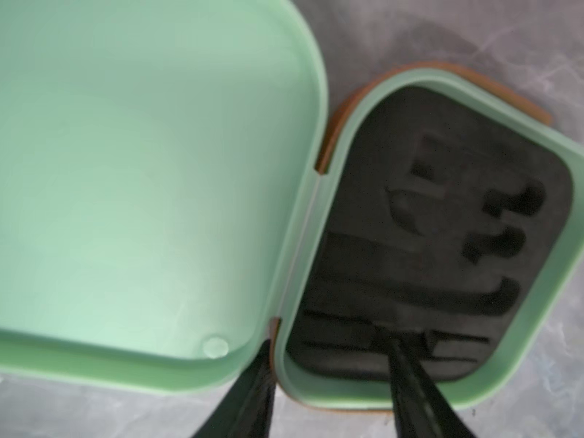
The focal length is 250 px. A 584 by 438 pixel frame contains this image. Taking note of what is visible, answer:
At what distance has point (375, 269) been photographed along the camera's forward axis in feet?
0.276

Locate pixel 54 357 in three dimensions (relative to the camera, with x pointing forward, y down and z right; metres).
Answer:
(0.091, 0.043, -0.078)

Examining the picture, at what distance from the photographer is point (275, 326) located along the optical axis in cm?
8.5

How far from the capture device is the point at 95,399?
102 mm

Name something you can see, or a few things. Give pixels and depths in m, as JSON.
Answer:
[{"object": "mint green case", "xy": [116, 171], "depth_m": 0.077}]

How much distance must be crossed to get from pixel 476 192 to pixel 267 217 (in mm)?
75

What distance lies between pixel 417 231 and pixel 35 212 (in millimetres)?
116

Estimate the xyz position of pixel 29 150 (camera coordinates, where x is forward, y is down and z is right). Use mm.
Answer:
(73, -17, -69)

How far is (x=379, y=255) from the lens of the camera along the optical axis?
0.272 feet

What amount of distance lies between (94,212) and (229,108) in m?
0.049

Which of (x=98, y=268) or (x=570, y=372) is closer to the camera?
(x=98, y=268)

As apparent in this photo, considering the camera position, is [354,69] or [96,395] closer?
[354,69]

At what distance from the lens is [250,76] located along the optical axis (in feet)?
0.237

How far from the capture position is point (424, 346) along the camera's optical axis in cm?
9.5

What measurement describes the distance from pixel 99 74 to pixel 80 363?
86mm

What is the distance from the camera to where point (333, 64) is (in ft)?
0.249

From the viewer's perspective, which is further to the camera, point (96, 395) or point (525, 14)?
point (96, 395)

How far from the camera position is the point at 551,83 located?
8.6 centimetres
